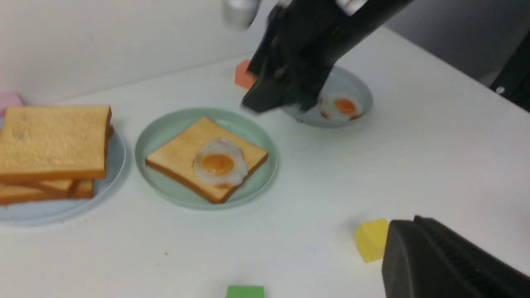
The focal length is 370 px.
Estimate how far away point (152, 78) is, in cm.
63.3
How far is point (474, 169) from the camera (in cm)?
59.3
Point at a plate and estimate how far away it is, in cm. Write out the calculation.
Location: (172, 124)
Edge pixels: (135, 159), (277, 159)
Span in the image = 277 - 135 = 142 px
Physical span ≈ 19.1 cm
Distance = focal length * physical span / span in the image = 370 * 19.1 / 142 = 49.8 cm
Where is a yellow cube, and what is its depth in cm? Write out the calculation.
Location: (372, 231)
Edge pixels: (369, 221), (378, 259)
Span in the image = sqrt((378 - 369)^2 + (259 - 221)^2) = 39 px
Physical span ≈ 4.3 cm
Distance = focal length * physical span / span in the image = 370 * 4.3 / 39 = 40.8 cm
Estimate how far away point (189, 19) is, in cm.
60.6
